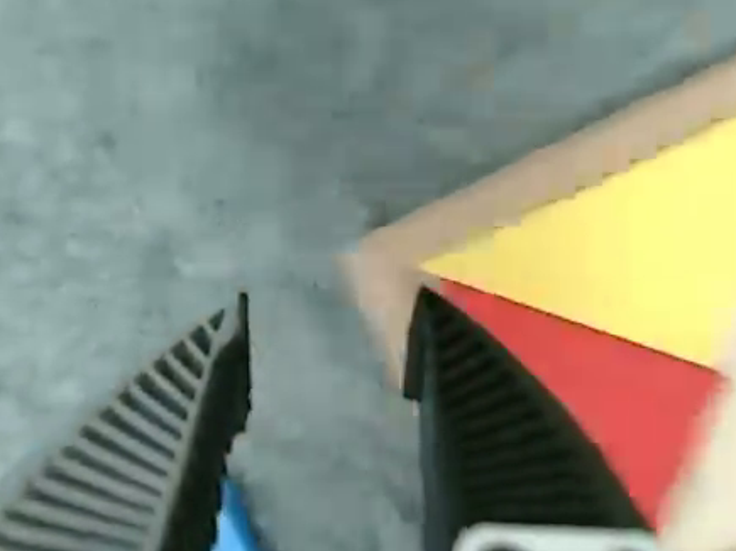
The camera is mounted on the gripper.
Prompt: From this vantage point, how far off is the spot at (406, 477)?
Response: 177 mm

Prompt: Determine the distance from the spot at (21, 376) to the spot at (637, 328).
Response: 137 mm

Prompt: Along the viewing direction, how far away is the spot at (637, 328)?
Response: 166 mm

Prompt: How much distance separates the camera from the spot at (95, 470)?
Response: 88 mm

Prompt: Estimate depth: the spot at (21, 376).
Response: 173 mm

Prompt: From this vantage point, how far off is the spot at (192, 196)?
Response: 165 mm

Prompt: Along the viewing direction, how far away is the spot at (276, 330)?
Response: 171 mm

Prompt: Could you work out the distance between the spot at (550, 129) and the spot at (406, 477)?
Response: 84 mm

